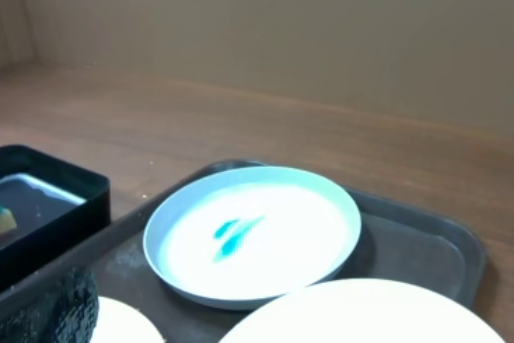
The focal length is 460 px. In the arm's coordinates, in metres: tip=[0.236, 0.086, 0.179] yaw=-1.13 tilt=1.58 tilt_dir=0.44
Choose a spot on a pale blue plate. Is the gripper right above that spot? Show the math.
Pale blue plate: at (252, 237)
Going straight down, the gripper lands: below the picture
Offset right in the picture ~ -0.060 m
Offset up in the picture ~ 0.256 m
Picture right, in the arm's axes = (cos(yaw), sin(yaw)) = (cos(-1.13), sin(-1.13)) = (0.427, -0.904)
Picture up, in the arm's axes = (-sin(yaw), cos(yaw)) = (0.904, 0.427)
Move = offset right * picture right + offset up * picture up = -0.060 * (0.427, -0.904) + 0.256 * (0.904, 0.427) = (0.206, 0.164) m
New position = tip + move = (0.236, 0.086) + (0.206, 0.164) = (0.442, 0.250) m
Distance to move = sqrt(0.206**2 + 0.164**2) = 0.263 m
Lined up (within 0.02 m)? 0.263 >= 0.02, so no
